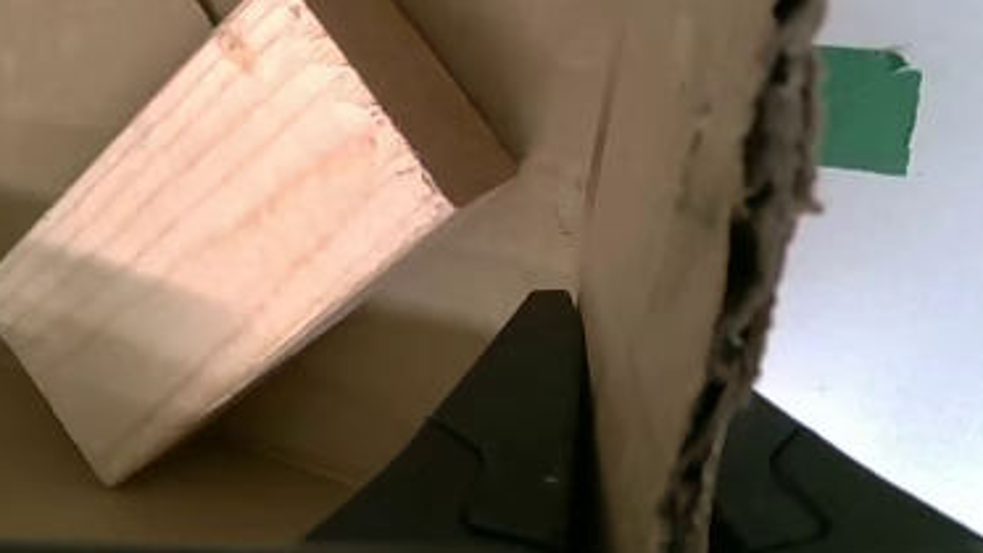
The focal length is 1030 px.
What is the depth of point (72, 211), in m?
0.236
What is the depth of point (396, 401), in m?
0.261
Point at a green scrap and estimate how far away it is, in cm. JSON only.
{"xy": [870, 80], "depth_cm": 21.3}
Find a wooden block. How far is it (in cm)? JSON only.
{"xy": [312, 143], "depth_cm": 20.9}
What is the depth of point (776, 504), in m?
0.063
